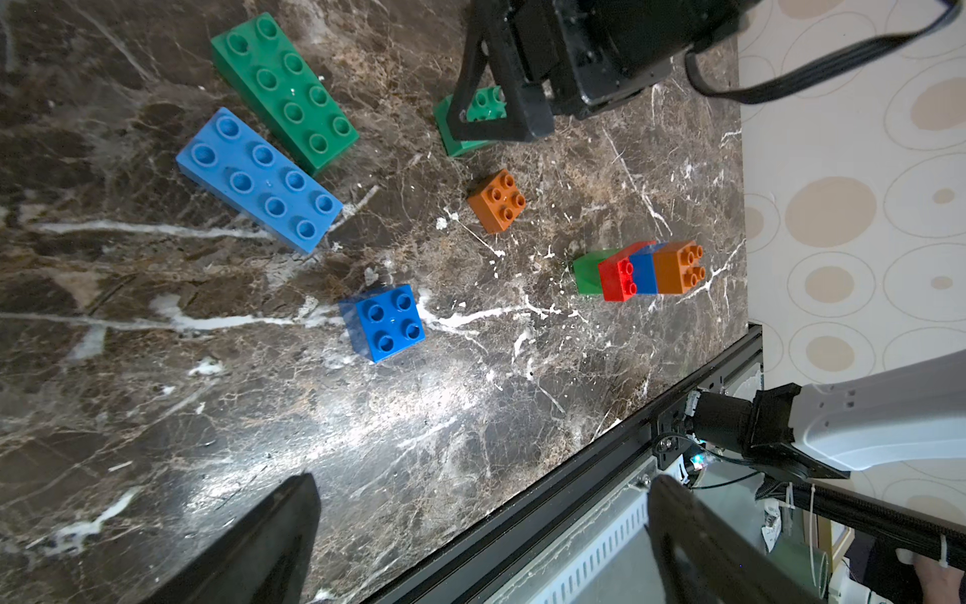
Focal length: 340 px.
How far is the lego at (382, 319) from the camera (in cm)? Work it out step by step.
Physical span ≈ 3.2 cm
Endpoints: (375, 294), (393, 354)
Apparent span = √((393 - 375)² + (354 - 294)²) = 63 px
Distance = focal length × physical span / apparent span = 340 × 3.2 / 63 = 17.3 cm
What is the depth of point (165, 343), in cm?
15.9
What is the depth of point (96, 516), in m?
0.147
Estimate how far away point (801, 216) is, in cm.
58.1
